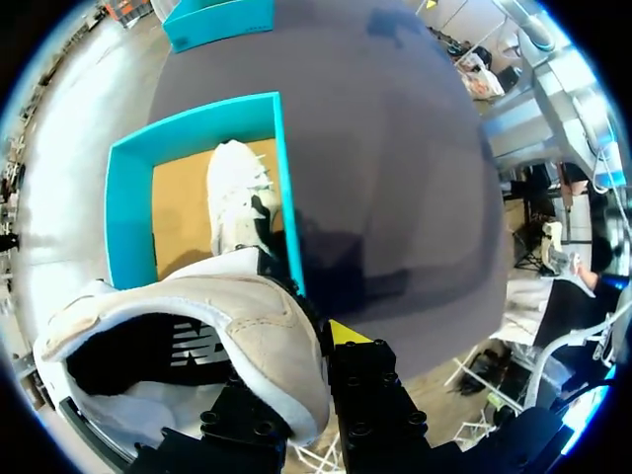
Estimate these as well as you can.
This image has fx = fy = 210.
Query: How far does point <337, 272> lie from the point of view of this shot?
Result: Point <337, 272> sits about 38.3 cm away.
Query: which one is more distant point <185, 245> or point <435, 214>
Result: Point <435, 214> lies farther out.
Query: does point <161, 228> exceed 20 cm in distance from the camera
Result: Yes.
Query: how far is it point <435, 214> to point <185, 245>
Result: Somewhere around 52.5 cm.
Query: What is the distance between point <276, 183> and point <161, 228>, measured point to point?
Result: Looks like 24.9 cm.
